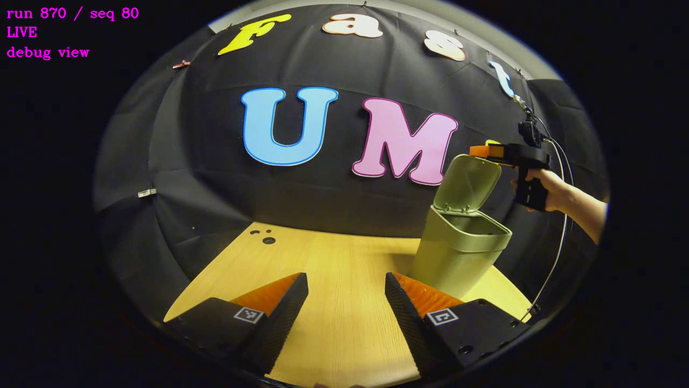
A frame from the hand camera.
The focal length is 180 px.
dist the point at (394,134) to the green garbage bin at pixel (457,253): 0.41 m
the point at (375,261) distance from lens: 0.56 m
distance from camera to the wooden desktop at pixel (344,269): 0.51 m
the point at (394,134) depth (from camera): 0.48 m
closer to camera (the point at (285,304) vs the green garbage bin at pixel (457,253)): The point at (285,304)
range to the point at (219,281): 0.34 m
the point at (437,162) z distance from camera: 0.53 m
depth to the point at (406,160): 0.52 m
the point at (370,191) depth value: 0.58 m
